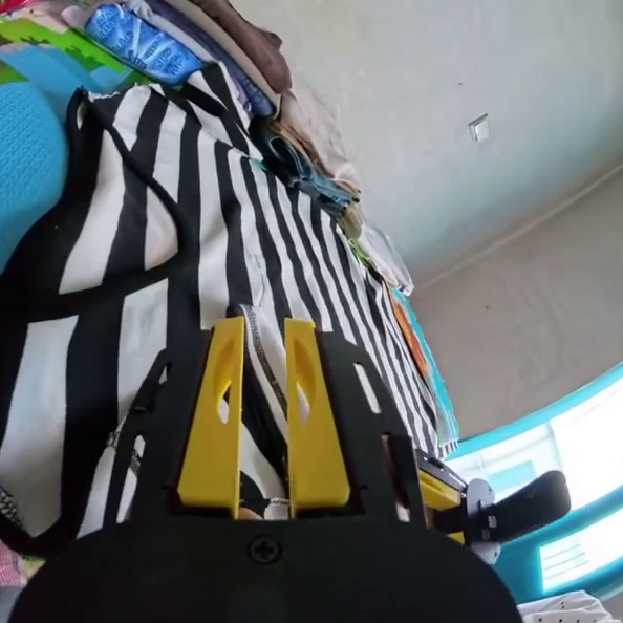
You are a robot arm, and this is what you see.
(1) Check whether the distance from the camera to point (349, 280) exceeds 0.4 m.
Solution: yes
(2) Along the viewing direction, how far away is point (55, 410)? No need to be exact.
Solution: Maybe 0.11 m.
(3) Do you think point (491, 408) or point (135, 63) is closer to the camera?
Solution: Point (135, 63).
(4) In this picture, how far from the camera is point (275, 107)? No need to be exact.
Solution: Point (275, 107) sits about 0.55 m away.
